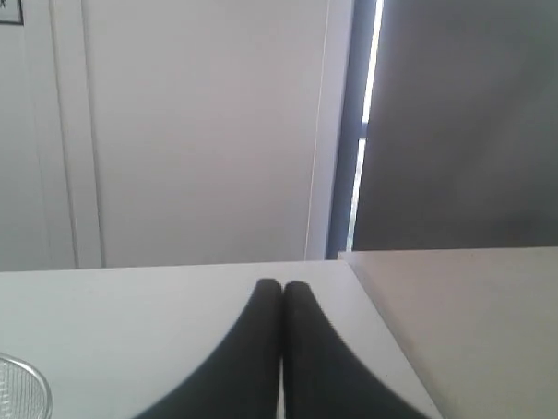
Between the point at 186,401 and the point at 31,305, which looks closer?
the point at 186,401

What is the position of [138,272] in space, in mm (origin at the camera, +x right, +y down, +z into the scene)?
(-219, 99, 721)

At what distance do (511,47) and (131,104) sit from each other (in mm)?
752

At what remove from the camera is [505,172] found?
98.9cm

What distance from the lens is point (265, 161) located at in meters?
0.945

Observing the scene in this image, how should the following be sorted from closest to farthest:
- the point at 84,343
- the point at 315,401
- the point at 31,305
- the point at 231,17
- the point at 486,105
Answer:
the point at 315,401 → the point at 84,343 → the point at 31,305 → the point at 231,17 → the point at 486,105

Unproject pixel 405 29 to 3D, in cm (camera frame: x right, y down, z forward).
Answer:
(24.1, -34.3, 86.0)

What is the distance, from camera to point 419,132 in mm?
938

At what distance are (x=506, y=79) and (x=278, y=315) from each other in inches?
38.70

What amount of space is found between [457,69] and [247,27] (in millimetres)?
423

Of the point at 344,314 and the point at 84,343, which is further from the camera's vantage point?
the point at 344,314

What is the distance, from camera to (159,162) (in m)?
0.922

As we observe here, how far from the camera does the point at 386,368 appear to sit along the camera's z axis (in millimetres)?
542

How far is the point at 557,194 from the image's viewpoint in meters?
1.024

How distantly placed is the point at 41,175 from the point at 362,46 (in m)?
0.676

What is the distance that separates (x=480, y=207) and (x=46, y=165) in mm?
914

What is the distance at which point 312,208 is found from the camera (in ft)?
3.254

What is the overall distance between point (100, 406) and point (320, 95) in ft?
2.176

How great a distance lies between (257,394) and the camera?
0.066 metres

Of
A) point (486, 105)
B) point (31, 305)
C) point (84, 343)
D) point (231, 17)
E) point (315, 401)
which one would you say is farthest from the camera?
point (486, 105)

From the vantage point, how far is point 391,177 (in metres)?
0.968

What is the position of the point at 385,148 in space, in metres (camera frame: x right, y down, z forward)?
(0.223, -0.128, 0.944)
